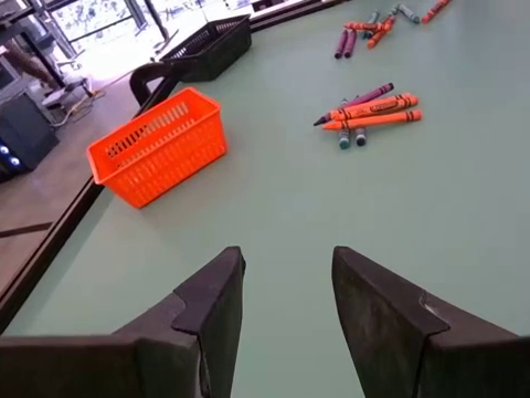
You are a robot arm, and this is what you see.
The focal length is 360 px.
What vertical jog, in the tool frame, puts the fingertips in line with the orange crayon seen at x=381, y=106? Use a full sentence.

For the arm to point straight at the orange crayon seen at x=381, y=106, its up/down shift in the gripper's own frame is 0.9 inches up.

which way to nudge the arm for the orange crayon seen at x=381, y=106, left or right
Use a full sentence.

To bring the tool in line with the orange crayon seen at x=381, y=106, nudge it right.

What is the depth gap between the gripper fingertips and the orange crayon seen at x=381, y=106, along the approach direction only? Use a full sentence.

The axial distance from the jaws to the orange crayon seen at x=381, y=106 is 10.8 inches.

